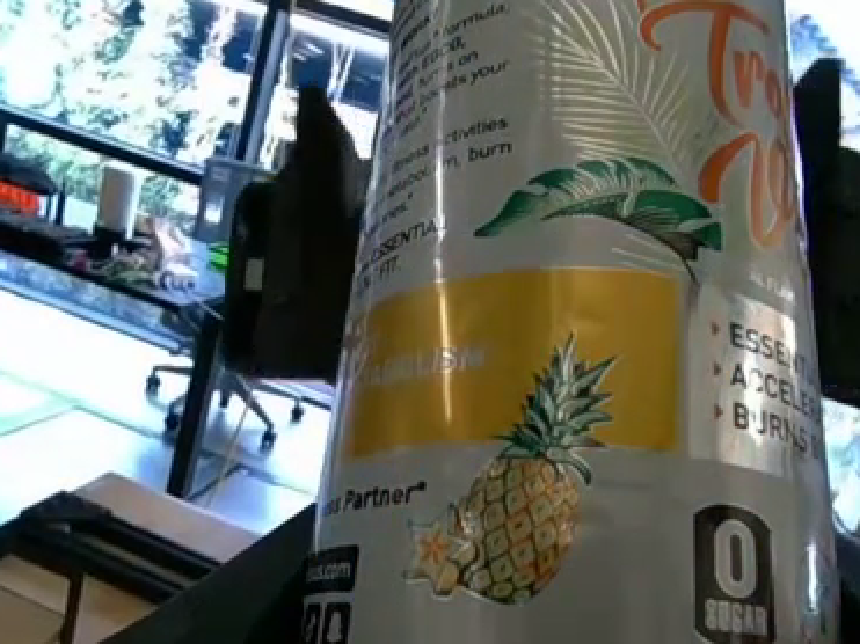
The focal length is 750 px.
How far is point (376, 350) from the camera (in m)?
0.08
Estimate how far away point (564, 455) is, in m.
0.07
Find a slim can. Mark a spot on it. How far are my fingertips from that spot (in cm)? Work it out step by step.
Where the fingertips would meet: pixel (505, 532), depth: about 11.0 cm
Slim can: pixel (576, 591), depth: about 6.2 cm
Ahead = object depth - fingertip depth = 6.2 - 11.0 = -4.8 cm
Right of the fingertips: about 0.2 cm
Down from the fingertips: about -0.3 cm
Total distance = sqrt(ahead^2 + right^2 + down^2) = sqrt((-4.8)^2 + 0.2^2 + (-0.3)^2) = 4.8 cm
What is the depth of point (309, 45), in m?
3.26
